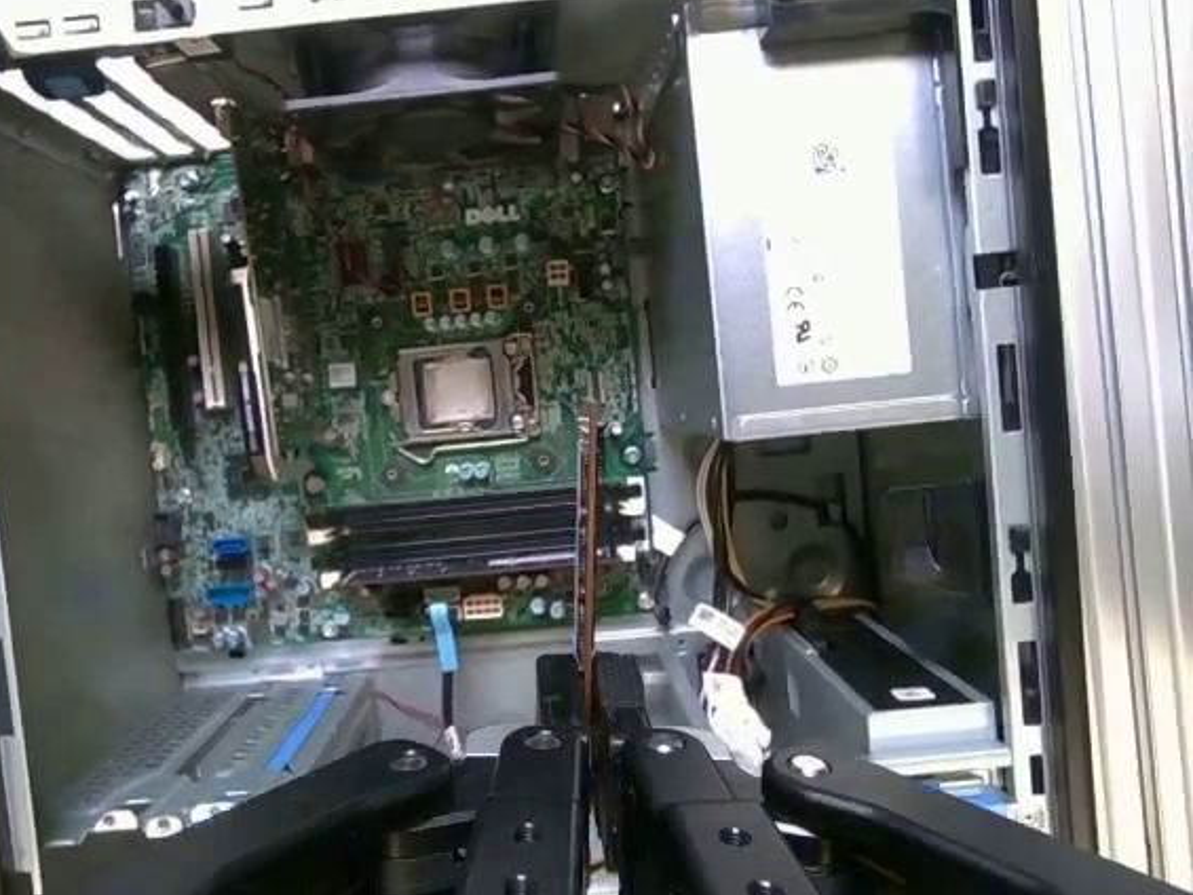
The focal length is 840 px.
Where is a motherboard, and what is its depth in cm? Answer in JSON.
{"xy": [374, 349], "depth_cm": 40.9}
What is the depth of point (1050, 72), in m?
0.24
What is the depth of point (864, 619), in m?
0.37
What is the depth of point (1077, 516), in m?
0.25
